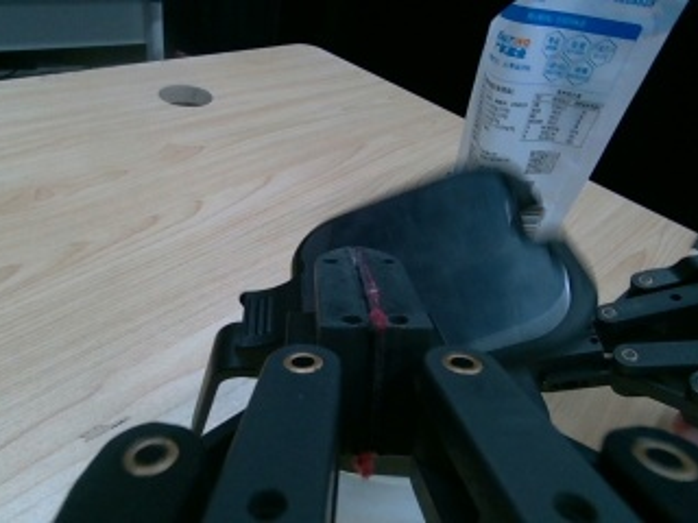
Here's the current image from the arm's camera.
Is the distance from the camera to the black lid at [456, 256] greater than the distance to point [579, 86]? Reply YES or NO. NO.
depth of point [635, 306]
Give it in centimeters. 18.4 centimeters.
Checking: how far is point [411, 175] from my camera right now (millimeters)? 410 millimeters.
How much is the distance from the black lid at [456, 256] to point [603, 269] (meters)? 0.285 meters.
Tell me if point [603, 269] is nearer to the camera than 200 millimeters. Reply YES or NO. NO.
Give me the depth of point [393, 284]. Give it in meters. 0.094 meters.
